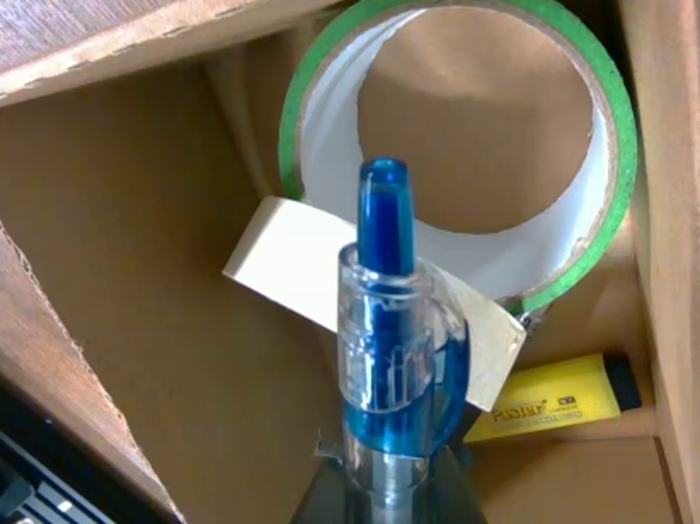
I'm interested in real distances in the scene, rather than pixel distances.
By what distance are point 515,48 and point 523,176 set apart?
4.1 cm

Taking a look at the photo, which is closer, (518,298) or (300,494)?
(518,298)

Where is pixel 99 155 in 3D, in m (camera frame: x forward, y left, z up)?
(0.150, 0.065, 0.028)

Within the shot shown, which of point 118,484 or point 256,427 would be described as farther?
point 118,484

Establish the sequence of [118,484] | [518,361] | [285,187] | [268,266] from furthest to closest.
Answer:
[118,484], [518,361], [285,187], [268,266]

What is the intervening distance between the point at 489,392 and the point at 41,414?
0.286 metres

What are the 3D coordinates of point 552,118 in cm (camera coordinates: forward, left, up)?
(17.0, -6.4, 4.5)

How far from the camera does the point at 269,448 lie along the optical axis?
19.4 cm

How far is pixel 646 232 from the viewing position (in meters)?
0.144

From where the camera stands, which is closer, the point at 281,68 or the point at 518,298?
the point at 518,298

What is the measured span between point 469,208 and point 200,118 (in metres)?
0.097

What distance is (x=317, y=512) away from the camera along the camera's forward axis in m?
0.068

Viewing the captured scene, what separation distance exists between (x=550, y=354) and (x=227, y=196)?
0.135m

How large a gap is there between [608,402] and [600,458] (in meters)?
0.033

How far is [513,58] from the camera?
0.166m

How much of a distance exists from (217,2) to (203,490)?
0.131 meters

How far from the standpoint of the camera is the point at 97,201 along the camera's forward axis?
0.484 feet

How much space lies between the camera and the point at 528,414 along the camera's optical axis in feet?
0.686

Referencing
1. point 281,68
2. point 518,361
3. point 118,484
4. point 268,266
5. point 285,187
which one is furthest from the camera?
point 118,484

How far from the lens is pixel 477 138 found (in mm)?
181

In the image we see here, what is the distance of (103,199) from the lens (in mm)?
149

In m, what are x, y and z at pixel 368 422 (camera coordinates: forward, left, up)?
(0.071, -0.003, -0.021)

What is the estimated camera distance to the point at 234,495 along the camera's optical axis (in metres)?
0.172
